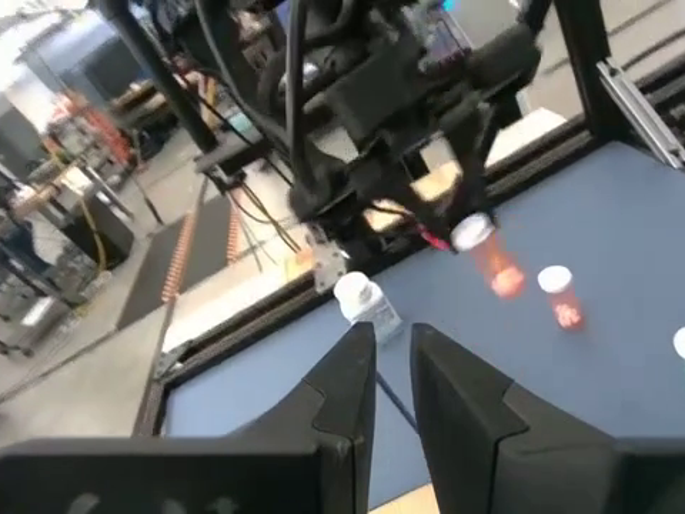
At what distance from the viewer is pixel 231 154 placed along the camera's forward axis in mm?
1027

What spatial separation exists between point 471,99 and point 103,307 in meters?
3.686

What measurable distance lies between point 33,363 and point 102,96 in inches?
95.54

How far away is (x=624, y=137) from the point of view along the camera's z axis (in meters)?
0.573

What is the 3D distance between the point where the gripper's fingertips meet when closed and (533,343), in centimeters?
36.9

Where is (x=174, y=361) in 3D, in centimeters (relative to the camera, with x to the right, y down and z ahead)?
(-25.9, 16.3, 71.8)

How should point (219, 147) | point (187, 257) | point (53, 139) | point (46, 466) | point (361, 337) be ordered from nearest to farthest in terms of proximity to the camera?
point (46, 466) → point (361, 337) → point (219, 147) → point (187, 257) → point (53, 139)

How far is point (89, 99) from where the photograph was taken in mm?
4243

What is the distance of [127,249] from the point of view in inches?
158.50

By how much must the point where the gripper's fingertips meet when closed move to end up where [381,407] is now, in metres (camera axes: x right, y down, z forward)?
(0.028, 0.133, 0.360)

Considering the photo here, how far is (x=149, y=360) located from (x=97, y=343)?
2.526 feet

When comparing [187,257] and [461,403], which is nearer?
[461,403]

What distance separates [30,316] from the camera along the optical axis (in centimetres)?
375.1

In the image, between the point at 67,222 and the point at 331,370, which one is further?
the point at 67,222

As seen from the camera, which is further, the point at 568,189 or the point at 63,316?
the point at 63,316

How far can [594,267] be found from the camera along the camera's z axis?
1.509 feet

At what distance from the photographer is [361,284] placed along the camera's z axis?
506 mm

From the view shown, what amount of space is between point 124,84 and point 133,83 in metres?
0.079

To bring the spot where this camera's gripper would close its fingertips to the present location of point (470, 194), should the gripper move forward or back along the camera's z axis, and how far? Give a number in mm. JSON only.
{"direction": "forward", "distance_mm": 212}

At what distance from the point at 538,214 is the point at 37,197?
417.7 cm

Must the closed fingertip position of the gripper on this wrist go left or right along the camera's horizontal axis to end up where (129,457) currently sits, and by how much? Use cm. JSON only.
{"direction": "left", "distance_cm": 2.8}

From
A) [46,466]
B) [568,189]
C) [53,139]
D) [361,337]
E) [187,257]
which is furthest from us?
[53,139]

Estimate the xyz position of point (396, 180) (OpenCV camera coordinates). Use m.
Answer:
(0.037, -0.052, 0.318)

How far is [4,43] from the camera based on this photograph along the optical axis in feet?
12.538

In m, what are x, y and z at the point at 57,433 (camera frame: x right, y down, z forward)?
(-1.522, 0.943, 2.470)

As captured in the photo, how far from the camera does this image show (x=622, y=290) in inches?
16.70

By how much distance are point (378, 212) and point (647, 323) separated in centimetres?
35.7
